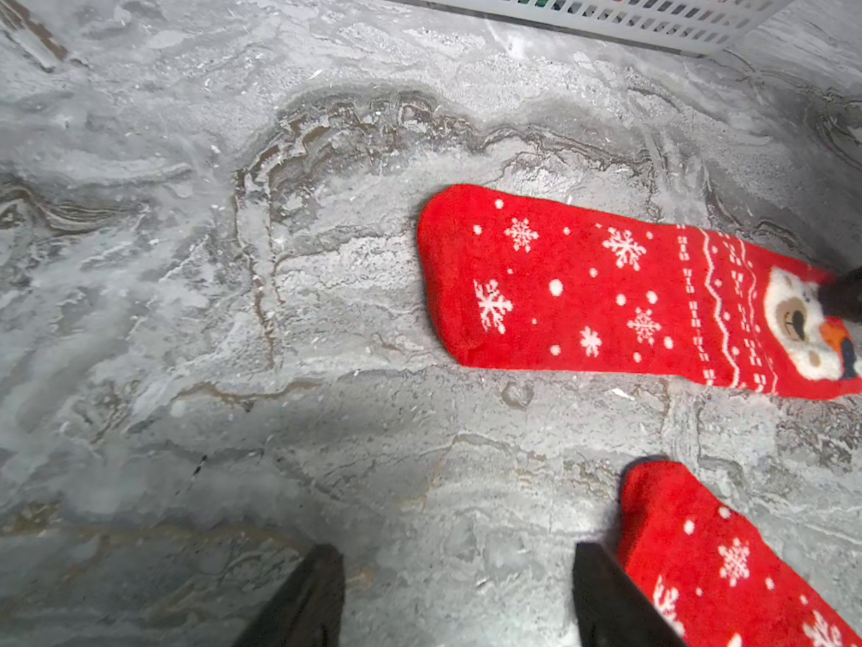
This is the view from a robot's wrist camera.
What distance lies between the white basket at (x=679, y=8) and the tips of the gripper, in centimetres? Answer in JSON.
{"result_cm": 30.4}
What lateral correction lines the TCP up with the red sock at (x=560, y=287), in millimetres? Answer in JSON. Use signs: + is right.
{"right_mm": 46}
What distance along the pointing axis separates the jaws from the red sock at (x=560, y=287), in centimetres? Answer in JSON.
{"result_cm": 12.4}
